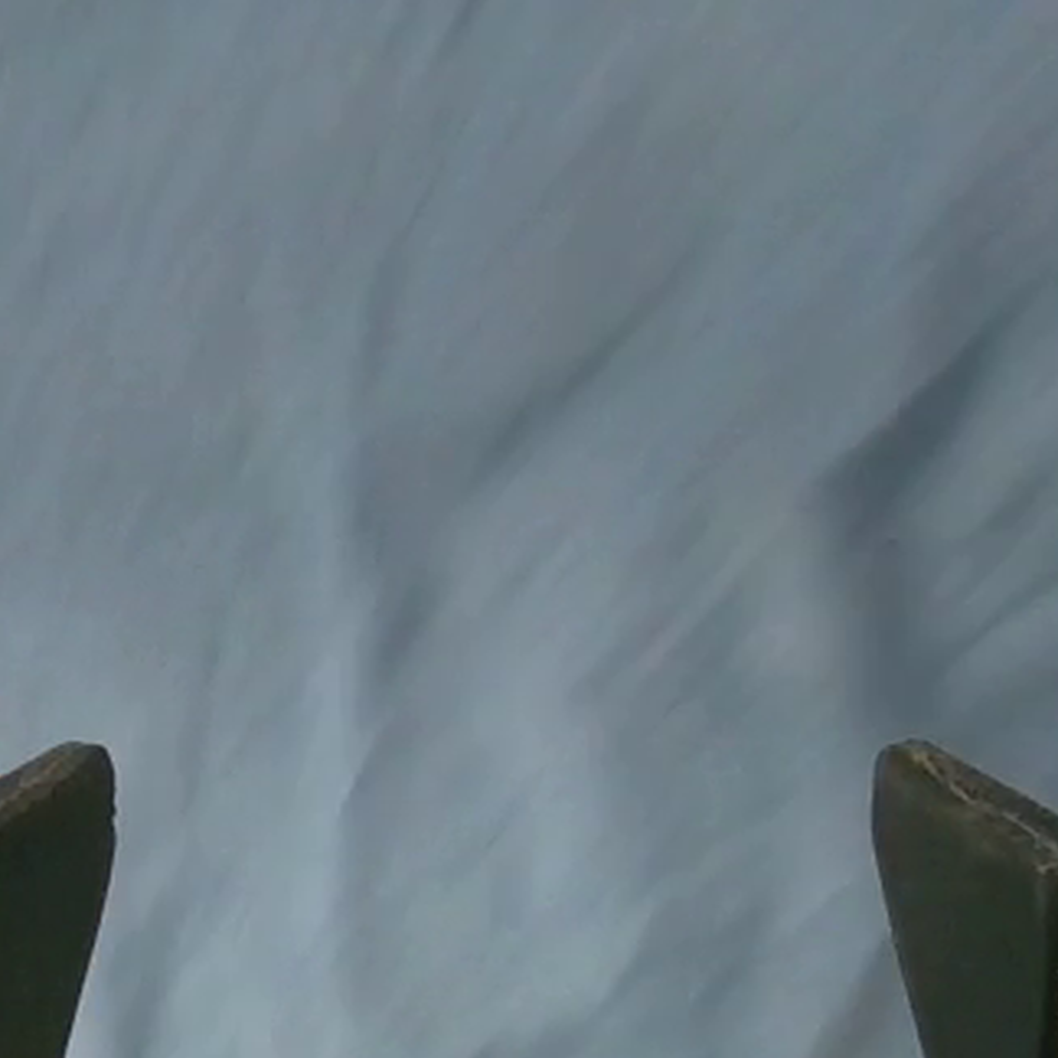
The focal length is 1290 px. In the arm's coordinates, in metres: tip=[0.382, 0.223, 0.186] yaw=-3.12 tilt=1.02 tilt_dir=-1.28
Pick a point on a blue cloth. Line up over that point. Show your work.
Blue cloth: at (484, 347)
Where the gripper would land: (698, 754)
Error right in the picture ≈ -0.040 m
Error up in the picture ≈ 0.079 m
Picture right, in the arm's axes = (cos(yaw), sin(yaw)) = (cos(-3.12), sin(-3.12)) = (-1.000, -0.022)
Picture up, in the arm's axes = (-sin(yaw), cos(yaw)) = (0.022, -1.000)
Move = error right × picture right + error up × picture up = -0.040 × (-1.000, -0.022) + 0.079 × (0.022, -1.000) = (0.042, -0.078) m
New position = tip + move = (0.382, 0.223) + (0.042, -0.078) = (0.424, 0.145) m
Length of the move = √(0.042² + (-0.078)²) = 0.089 m
Lined up to begin with (within 0.02 m)? 0.089 ≥ 0.02, so no
